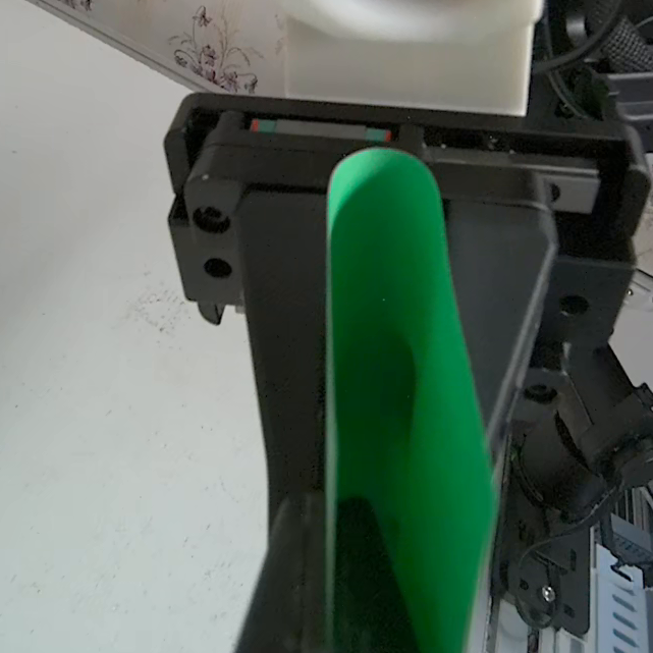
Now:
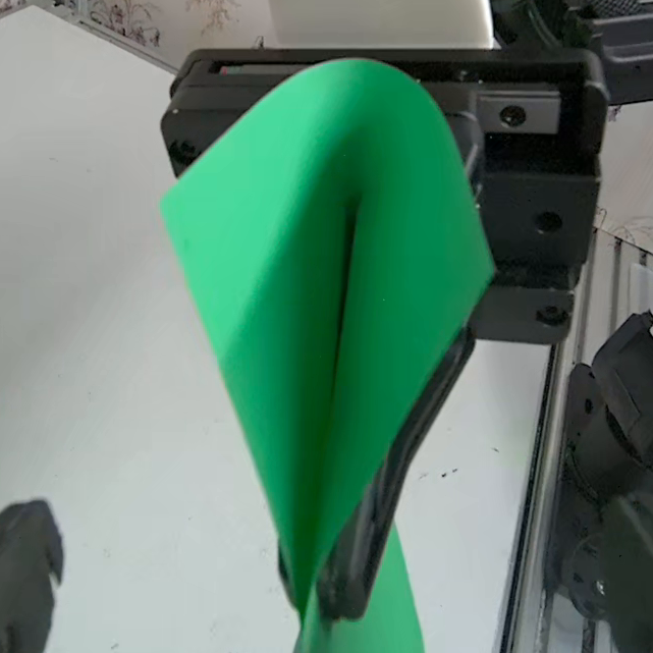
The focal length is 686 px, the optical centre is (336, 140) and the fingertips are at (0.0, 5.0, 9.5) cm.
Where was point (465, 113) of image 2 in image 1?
[531, 216]
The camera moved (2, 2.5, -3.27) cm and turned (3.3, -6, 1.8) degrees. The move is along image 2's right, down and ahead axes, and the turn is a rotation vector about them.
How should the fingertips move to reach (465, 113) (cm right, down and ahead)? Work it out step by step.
Same point in image 1: (531, 216)
Lens distortion: small
Corrected for the turn = (531, 216) rotated by (-3.3, 6, -1.8) degrees = (616, 252)
Disparity in x = 616 - 465 = 151 px
Pixels from centre = 616 - 336 = 280 px
Depth = (focal length * move right - pixels from centre * move ahead) / disparity = (686 * 2 - 280 * (-3.27)) / 151 = (1372 - (-915.6)) / 151 = 2287.6 / 151 = 15.1 cm
Right of the camera = (x - centre x) * depth / focal length = (465 - 336) * 15.1 / 686 = 2.8 cm
Down from the camera = (y - centre y) * depth / focal length = (113 - 140) * 15.1 / 686 = -0.6 cm
Offset = (right, down, depth) - fingertips = (2.8, -0.6, 15.1) - (0.0, 5.0, 9.5) = (2.8, -5.6, 5.6) cm
If I closed now, would that point be between the fingertips? no
